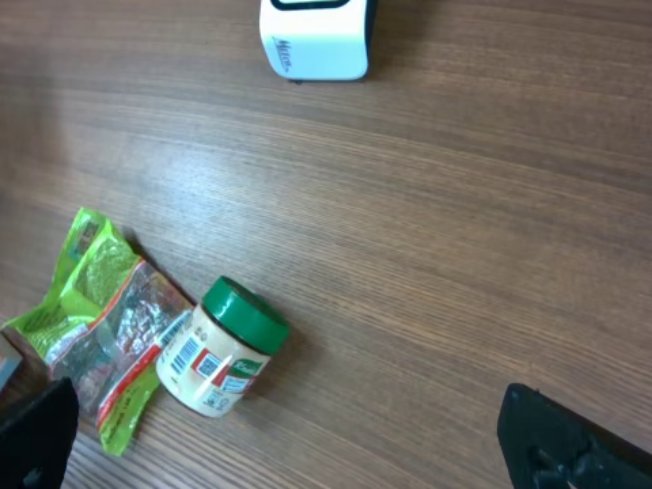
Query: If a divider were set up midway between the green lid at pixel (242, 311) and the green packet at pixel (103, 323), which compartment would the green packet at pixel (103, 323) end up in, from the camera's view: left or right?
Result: left
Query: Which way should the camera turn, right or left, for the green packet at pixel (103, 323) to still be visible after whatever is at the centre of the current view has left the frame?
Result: left
